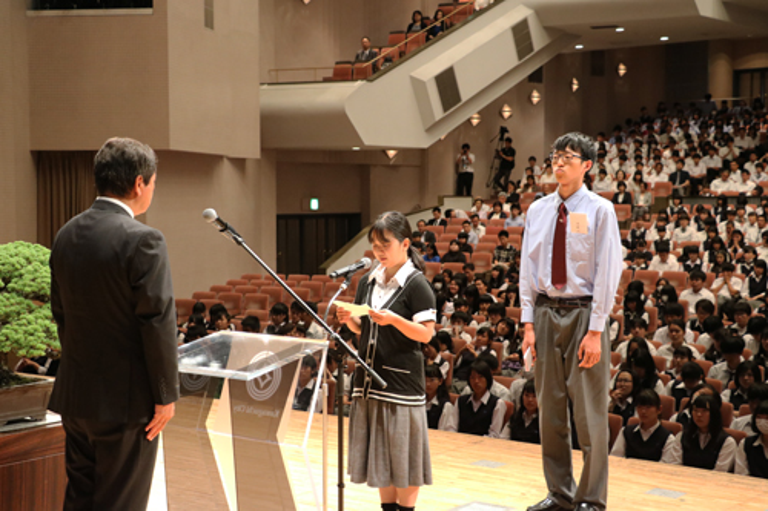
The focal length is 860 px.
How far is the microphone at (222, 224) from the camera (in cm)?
263.9
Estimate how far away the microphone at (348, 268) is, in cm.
279.7
